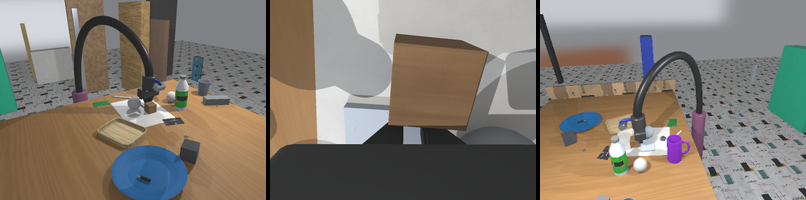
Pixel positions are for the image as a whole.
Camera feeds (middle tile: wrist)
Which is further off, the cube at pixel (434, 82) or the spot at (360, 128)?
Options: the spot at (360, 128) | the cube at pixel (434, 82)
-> the spot at (360, 128)
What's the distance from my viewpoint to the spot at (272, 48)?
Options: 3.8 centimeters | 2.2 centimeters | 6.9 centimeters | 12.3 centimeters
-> 12.3 centimeters
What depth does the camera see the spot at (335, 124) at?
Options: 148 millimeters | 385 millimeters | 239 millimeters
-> 148 millimeters
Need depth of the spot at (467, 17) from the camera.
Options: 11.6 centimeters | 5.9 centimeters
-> 11.6 centimeters
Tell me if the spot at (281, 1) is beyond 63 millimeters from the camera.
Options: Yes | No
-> Yes
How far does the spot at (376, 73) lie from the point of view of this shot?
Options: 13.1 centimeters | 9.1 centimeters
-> 13.1 centimeters
